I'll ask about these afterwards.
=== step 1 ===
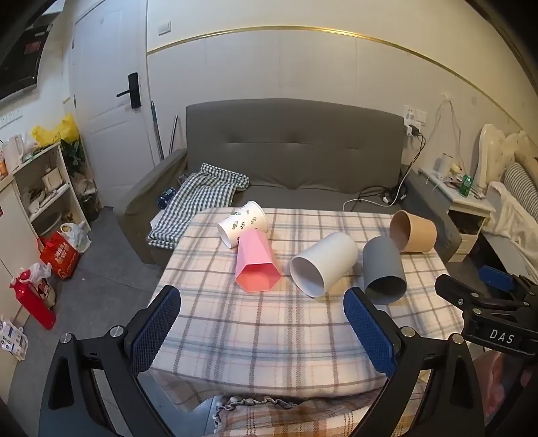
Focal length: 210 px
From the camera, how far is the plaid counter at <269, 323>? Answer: 274 mm
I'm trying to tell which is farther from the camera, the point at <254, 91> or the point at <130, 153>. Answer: the point at <130, 153>
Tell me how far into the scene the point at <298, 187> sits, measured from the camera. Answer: 1035 mm
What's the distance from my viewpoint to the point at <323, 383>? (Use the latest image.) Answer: 196 mm
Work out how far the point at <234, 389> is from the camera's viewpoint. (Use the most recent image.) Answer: 200 mm
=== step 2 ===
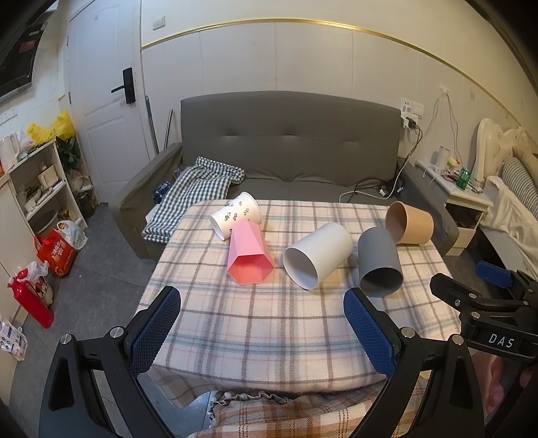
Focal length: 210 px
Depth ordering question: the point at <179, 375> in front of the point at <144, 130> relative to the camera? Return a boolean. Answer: true
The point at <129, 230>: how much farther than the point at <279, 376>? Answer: 542 mm
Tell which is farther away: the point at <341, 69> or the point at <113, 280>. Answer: the point at <113, 280>
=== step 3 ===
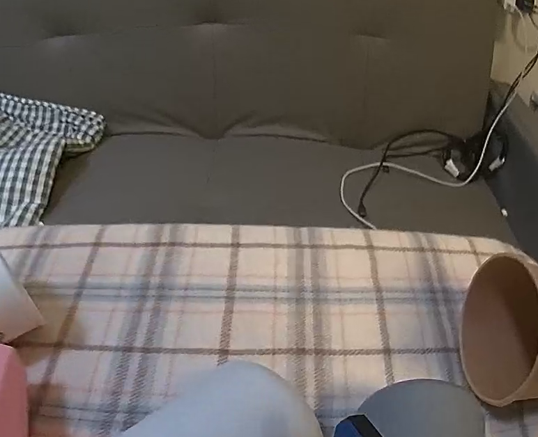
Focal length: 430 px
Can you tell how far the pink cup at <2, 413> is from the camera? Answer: 155 mm
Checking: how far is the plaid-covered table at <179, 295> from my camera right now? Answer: 280 mm
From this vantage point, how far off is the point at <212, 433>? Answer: 144 mm
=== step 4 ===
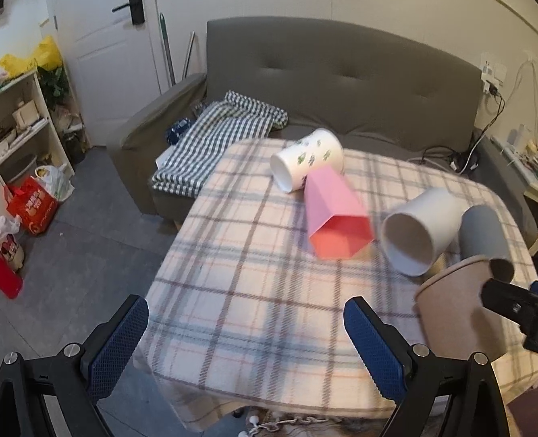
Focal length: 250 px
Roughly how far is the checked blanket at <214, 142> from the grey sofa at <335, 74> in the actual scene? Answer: 528 mm
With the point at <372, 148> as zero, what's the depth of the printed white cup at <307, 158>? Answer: -545 mm
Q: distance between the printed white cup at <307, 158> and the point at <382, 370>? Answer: 261 mm
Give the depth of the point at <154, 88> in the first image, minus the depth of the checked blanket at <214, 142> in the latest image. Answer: 171 mm
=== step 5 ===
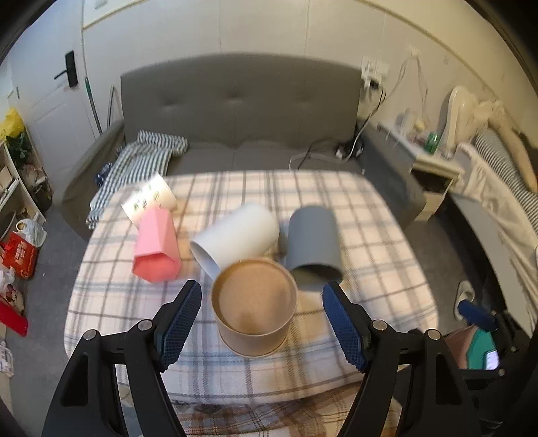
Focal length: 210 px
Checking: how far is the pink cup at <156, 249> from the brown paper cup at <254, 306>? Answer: 136 mm
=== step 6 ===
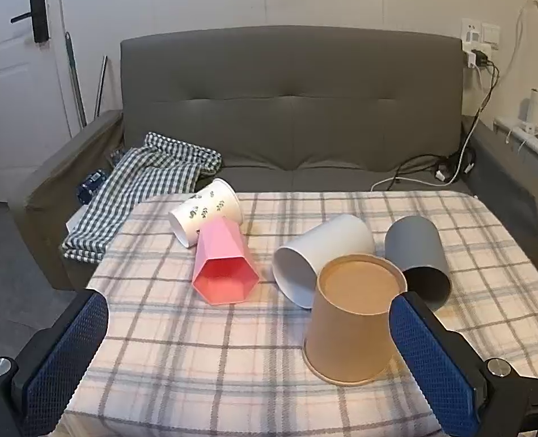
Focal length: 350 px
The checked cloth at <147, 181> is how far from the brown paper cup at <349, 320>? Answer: 803 mm
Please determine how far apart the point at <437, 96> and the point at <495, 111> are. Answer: 359 mm
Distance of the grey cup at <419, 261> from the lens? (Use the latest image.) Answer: 317 mm
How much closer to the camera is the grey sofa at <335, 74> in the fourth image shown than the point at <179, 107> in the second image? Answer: 184 mm
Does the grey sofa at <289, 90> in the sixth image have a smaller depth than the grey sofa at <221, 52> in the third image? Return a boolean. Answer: false
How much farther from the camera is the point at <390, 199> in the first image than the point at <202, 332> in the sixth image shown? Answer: 582 mm
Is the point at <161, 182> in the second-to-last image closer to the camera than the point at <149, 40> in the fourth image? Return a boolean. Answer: true
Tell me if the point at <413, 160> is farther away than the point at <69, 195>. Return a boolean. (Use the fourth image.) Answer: false
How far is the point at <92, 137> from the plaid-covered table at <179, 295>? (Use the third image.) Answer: 625 mm
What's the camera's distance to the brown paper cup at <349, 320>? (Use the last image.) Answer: 247 mm
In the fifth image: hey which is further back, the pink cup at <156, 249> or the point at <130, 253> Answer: the point at <130, 253>
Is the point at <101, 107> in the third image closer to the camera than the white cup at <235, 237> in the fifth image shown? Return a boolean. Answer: false
